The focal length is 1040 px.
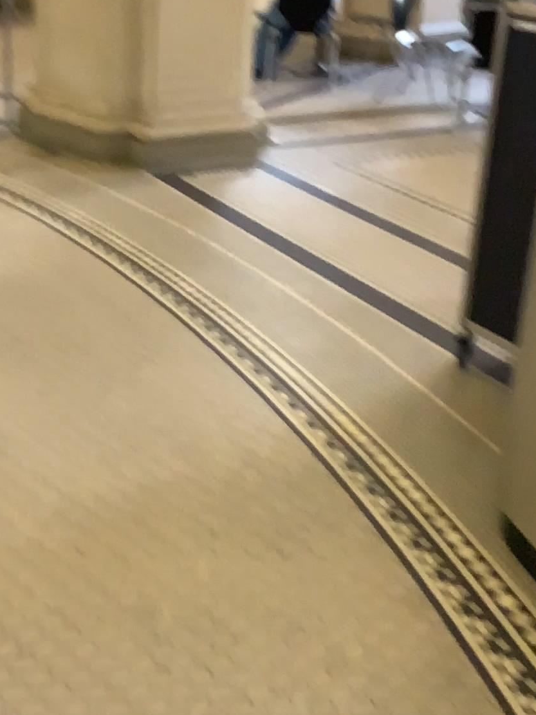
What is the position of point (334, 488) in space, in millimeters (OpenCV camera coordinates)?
(179, 345, 2802)

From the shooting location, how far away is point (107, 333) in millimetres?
3600

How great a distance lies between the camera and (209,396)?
3.24m

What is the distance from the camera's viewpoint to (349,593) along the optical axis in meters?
2.39

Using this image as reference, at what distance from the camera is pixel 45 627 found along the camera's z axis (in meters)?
2.24

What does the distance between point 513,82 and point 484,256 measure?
57 centimetres

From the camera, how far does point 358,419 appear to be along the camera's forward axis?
10.3 ft

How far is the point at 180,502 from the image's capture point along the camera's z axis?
2.70 m

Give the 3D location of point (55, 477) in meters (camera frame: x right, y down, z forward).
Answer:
(-0.56, 0.31, 2.76)

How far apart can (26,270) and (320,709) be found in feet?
8.14

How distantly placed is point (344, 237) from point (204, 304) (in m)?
1.01

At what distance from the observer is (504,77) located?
3036 millimetres

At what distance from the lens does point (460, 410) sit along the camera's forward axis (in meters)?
3.24

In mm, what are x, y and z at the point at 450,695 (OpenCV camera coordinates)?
(363, 668, 2119)

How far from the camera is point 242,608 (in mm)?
2326
